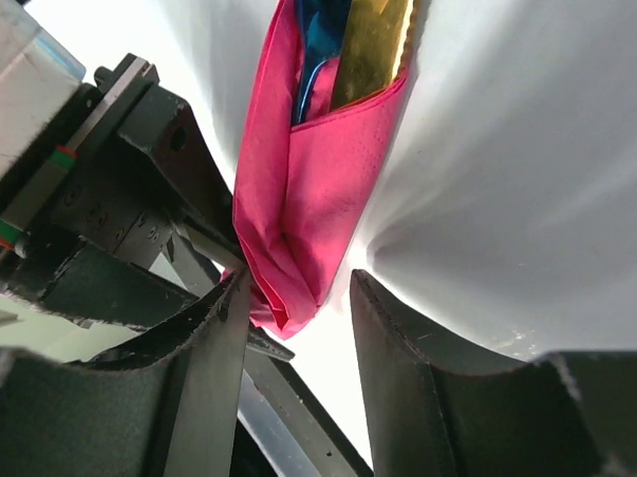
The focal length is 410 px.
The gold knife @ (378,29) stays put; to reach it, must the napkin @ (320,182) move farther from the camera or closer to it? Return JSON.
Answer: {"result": "closer"}
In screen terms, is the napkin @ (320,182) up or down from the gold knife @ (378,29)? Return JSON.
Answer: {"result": "down"}
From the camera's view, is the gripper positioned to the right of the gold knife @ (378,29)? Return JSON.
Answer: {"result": false}
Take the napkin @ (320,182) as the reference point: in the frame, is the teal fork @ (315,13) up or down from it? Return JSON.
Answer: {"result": "up"}
